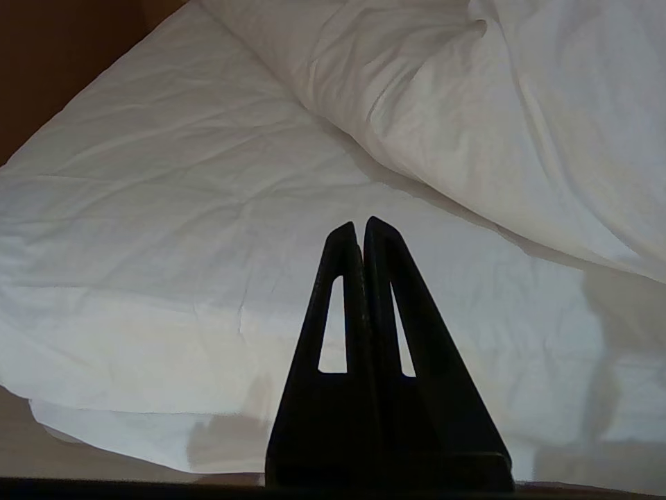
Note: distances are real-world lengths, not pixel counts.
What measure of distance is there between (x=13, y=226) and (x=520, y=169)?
539 millimetres

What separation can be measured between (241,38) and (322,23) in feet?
0.806

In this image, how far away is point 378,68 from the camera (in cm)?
51.3

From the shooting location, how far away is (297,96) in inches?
27.17

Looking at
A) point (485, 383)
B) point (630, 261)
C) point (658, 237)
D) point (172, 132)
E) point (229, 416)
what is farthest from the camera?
point (172, 132)

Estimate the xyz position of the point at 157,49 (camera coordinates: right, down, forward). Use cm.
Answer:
(-33.6, -38.3, 86.3)

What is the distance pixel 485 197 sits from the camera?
0.455 metres

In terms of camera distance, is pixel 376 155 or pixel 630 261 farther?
pixel 376 155

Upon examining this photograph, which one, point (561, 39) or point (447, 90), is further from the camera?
point (447, 90)

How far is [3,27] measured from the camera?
1.452 m

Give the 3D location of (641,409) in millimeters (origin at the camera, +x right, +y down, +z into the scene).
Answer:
(303, 157, 451)

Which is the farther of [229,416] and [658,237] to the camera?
[229,416]

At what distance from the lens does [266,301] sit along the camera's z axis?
44.5cm

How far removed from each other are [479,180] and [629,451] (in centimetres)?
33.1

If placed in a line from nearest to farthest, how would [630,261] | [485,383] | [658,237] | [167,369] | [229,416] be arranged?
1. [658,237]
2. [630,261]
3. [485,383]
4. [167,369]
5. [229,416]

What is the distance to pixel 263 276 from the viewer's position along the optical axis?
0.456 metres

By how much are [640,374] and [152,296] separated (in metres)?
0.478

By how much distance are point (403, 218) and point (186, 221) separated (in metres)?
0.238

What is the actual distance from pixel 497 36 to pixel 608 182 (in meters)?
0.165

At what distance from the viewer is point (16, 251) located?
485 mm

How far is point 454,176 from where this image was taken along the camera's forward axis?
46.3 cm

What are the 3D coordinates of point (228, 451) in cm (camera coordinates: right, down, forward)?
(-13.0, 25.0, 55.7)

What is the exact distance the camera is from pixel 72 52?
1793 millimetres
